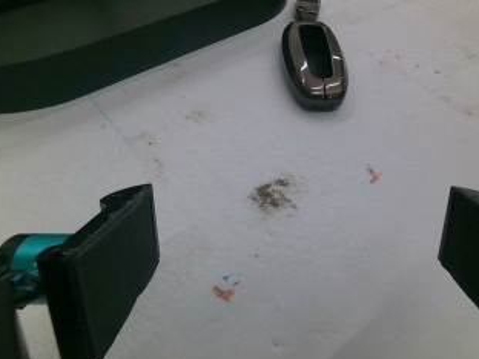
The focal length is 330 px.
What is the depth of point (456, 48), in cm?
26.9
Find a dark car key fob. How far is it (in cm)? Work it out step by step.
Position in the image: (313, 59)
Opposite edges: (287, 72), (343, 57)
Size in pixels = sqrt((343 - 287)^2 + (72 - 57)^2) = 58 px
Real size: about 3.9 cm
Depth = focal length * real size / size in pixels = 330 * 3.9 / 58 = 22.2 cm
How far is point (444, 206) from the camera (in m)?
0.17
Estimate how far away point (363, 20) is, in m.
0.29
